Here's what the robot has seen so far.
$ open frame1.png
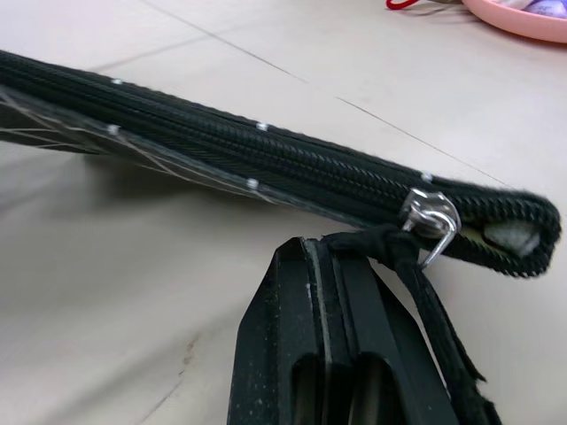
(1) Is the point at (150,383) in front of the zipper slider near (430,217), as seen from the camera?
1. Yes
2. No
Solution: 2.
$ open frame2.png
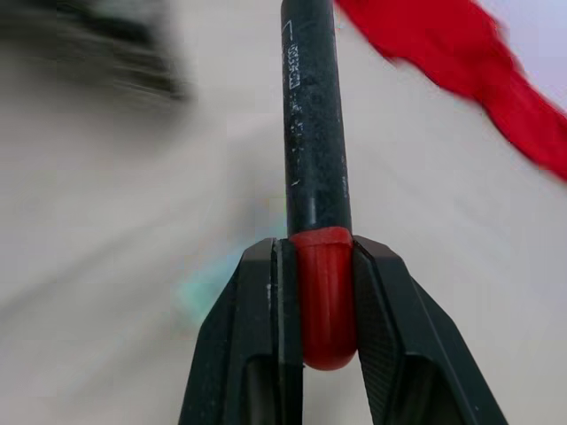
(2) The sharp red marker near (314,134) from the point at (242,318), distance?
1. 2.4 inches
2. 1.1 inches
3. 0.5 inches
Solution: 1.
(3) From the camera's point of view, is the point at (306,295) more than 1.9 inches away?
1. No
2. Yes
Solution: 2.
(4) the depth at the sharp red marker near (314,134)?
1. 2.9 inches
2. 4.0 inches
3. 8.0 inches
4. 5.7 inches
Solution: 2.
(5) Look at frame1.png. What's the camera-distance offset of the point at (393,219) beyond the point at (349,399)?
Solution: 0.9 inches
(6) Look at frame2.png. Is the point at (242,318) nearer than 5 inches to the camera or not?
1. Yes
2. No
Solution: 1.
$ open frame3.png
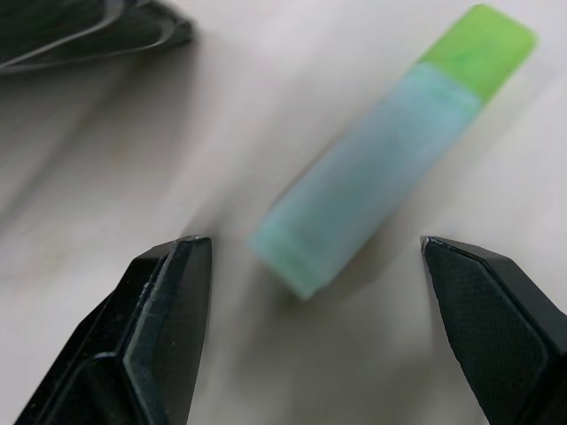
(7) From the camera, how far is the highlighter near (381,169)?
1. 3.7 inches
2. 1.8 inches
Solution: 1.
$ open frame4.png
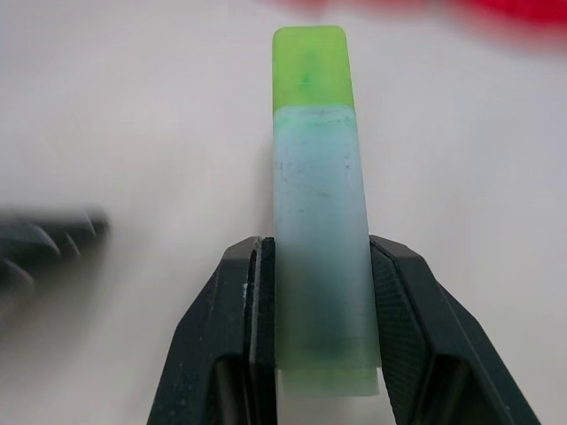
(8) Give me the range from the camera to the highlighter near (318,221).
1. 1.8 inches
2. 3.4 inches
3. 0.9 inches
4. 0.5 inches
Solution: 2.
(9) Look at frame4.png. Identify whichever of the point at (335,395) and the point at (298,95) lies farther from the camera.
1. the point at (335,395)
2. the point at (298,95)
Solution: 2.
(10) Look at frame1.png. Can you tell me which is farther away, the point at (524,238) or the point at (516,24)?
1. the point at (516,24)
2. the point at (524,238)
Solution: 1.
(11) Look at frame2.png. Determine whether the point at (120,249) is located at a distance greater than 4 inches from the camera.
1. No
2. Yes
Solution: 2.
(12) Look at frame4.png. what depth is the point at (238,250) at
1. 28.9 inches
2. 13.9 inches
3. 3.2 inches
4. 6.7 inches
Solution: 3.
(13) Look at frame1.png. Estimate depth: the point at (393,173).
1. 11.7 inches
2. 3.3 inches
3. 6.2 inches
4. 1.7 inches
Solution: 2.
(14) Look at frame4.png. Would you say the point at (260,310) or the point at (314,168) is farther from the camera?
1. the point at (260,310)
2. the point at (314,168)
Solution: 2.
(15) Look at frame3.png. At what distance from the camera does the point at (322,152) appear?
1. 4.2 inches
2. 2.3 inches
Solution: 1.
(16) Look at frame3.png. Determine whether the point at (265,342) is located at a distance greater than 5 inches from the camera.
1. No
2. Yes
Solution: 1.
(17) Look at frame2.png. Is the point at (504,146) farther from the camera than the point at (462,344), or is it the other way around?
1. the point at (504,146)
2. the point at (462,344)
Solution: 1.
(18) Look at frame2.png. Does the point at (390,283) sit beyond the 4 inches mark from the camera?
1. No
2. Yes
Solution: 1.
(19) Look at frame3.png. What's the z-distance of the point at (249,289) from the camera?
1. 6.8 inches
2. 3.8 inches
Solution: 2.
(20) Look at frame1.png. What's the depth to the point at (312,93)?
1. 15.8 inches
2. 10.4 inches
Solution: 2.
